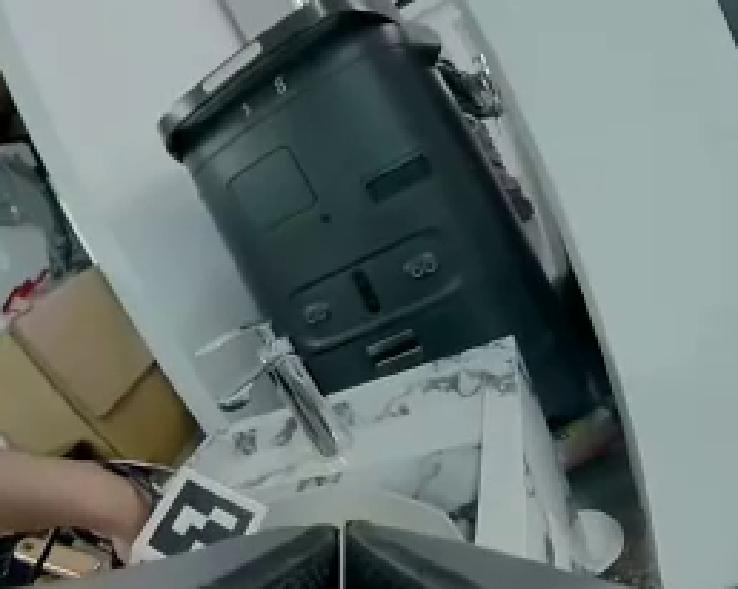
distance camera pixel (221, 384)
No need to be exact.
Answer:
About 98 cm from the camera.
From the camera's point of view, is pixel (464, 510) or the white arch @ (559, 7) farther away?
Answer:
That would be pixel (464, 510).
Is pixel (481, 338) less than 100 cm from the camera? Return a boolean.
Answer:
True
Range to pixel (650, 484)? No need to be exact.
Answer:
Roughly 46 cm from the viewpoint.
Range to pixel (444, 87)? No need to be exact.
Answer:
Roughly 78 cm from the viewpoint.
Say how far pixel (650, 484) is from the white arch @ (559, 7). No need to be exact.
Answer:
About 53 cm, straight-line.
